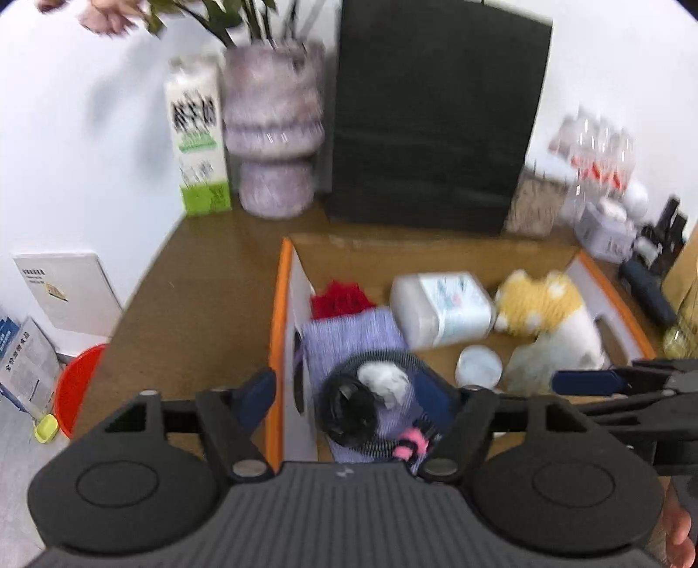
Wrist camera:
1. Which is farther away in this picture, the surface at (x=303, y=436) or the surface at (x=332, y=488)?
surface at (x=303, y=436)
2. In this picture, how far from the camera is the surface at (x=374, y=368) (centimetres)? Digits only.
24.6
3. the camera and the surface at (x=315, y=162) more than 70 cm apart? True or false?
false
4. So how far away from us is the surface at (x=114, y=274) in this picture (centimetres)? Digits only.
66.0
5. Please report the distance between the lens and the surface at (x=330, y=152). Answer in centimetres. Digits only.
43.0
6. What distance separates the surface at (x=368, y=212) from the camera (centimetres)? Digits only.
43.2
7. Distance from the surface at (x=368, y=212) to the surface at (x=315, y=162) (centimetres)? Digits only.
10.3
